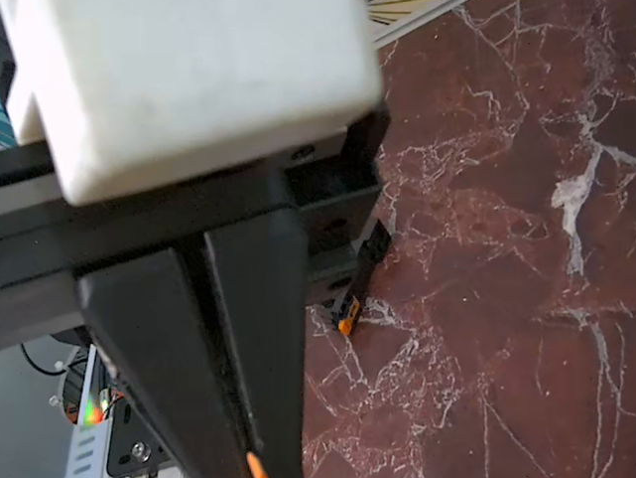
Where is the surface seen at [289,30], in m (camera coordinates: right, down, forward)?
(-0.003, -0.018, 0.064)

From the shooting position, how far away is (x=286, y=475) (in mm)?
126

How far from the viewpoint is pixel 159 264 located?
0.124 m

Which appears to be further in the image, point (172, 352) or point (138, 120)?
point (172, 352)

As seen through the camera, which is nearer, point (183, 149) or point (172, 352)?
point (183, 149)

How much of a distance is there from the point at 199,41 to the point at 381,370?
361 mm

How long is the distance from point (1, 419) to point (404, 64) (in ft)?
1.445

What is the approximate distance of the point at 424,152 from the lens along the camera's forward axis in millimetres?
499

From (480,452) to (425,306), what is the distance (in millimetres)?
99

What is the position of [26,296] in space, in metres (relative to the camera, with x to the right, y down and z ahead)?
(-0.055, 0.010, 0.123)

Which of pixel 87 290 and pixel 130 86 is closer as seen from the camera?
pixel 130 86

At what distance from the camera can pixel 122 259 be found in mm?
125

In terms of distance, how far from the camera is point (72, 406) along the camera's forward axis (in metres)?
0.517

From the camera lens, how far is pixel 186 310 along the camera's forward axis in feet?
0.406

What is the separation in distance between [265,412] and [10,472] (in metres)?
0.471

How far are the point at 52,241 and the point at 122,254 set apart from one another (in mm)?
13

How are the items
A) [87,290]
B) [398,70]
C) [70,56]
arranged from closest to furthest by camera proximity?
[70,56], [87,290], [398,70]

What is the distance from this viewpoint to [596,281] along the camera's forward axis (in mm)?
375

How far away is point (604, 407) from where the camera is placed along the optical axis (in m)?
0.332

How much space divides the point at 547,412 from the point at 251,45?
32.4 cm

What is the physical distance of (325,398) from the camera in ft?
1.361

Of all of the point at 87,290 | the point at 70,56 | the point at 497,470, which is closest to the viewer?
the point at 70,56

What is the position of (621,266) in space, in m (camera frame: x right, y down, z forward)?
(0.164, 0.016, 0.374)
